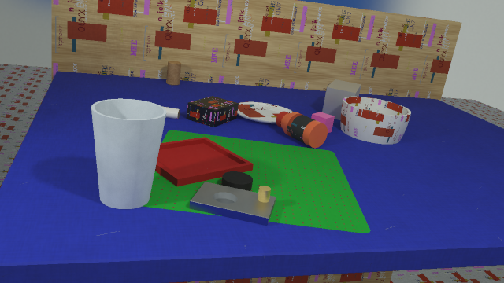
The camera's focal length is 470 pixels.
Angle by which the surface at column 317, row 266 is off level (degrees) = 90
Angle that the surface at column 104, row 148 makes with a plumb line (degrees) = 6
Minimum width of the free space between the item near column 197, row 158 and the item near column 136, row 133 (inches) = 1.6
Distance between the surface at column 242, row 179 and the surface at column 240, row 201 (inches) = 2.2
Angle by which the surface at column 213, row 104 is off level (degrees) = 0
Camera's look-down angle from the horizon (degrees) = 19
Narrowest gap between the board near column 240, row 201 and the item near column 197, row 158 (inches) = 0.7
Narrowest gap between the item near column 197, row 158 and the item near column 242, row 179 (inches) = 0.5
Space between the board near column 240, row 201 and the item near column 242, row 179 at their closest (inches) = 0.2
